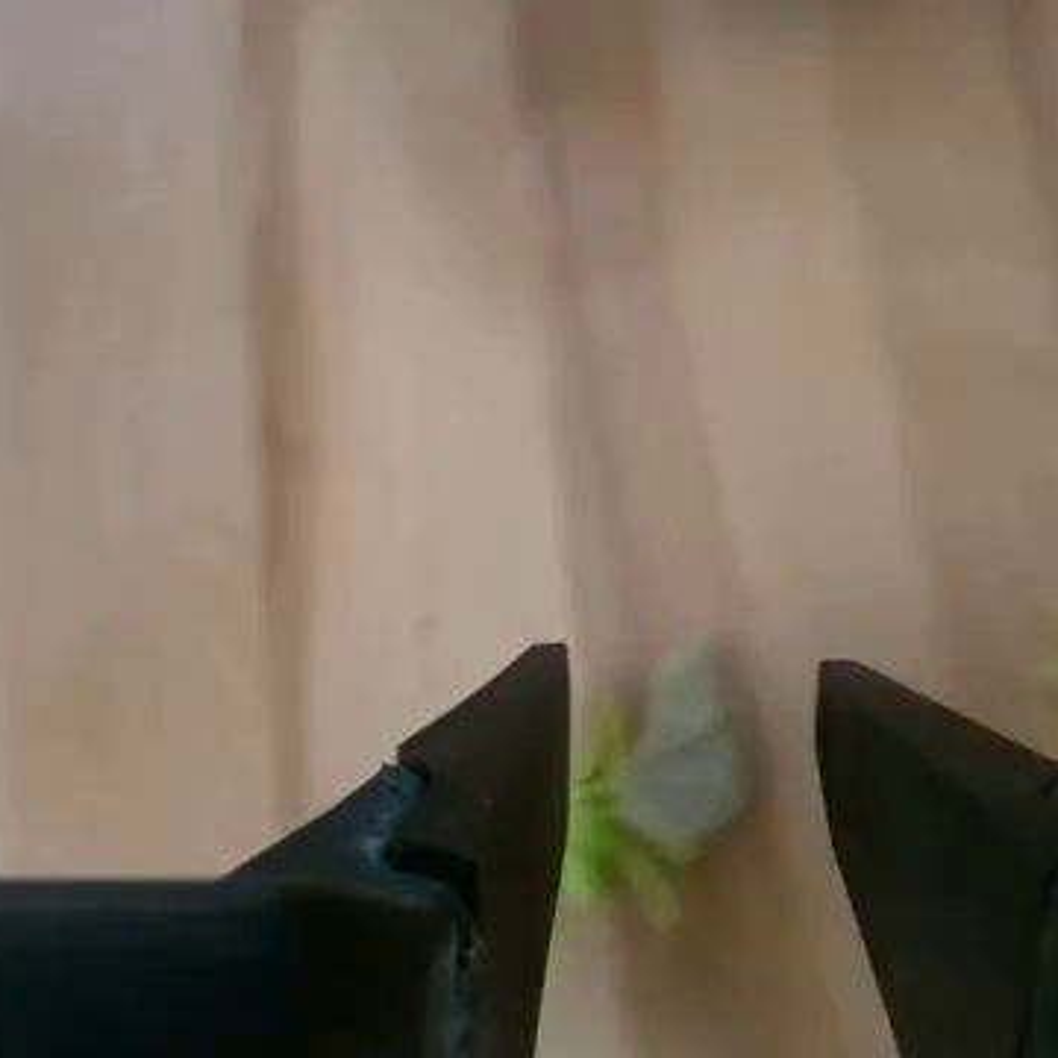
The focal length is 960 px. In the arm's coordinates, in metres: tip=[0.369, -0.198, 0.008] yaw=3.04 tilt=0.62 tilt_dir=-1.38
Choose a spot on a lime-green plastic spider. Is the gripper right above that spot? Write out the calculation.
Lime-green plastic spider: at (598, 839)
Spot straight below the gripper: (690, 708)
Offset right in the picture ≈ -0.013 m
Offset up in the picture ≈ -0.015 m
Picture right, in the arm's axes = (cos(yaw), sin(yaw)) = (cos(3.04), sin(3.04)) = (-0.995, 0.101)
Picture up, in the arm's axes = (-sin(yaw), cos(yaw)) = (-0.101, -0.995)
Move = offset right * picture right + offset up * picture up = -0.013 * (-0.995, 0.101) + (-0.015) * (-0.101, -0.995) = (0.014, 0.014) m
Target = tip + move = (0.369, -0.198) + (0.014, 0.014) = (0.383, -0.184) m
Distance to move = sqrt(0.014^2 + 0.014^2) = 0.01980 m
Lined up (within 0.02 m)? 0.01980 < 0.02, so yes
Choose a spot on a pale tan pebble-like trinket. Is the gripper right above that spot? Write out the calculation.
Pale tan pebble-like trinket: at (686, 771)
Spot straight below the gripper: (690, 708)
Offset right in the picture ≈ -0.001 m
Offset up in the picture ≈ -0.007 m
Picture right, in the arm's axes = (cos(yaw), sin(yaw)) = (cos(3.04), sin(3.04)) = (-0.995, 0.101)
Picture up, in the arm's axes = (-sin(yaw), cos(yaw)) = (-0.101, -0.995)
Move = offset right * picture right + offset up * picture up = -0.001 * (-0.995, 0.101) + (-0.007) * (-0.101, -0.995) = (0.002, 0.007) m
Target = tip + move = (0.369, -0.198) + (0.002, 0.007) = (0.371, -0.191) m
Distance to move = sqrt(0.002^2 + 0.007^2) = 0.007 m
Lined up (within 0.02 m)? 0.007 < 0.02, so yes
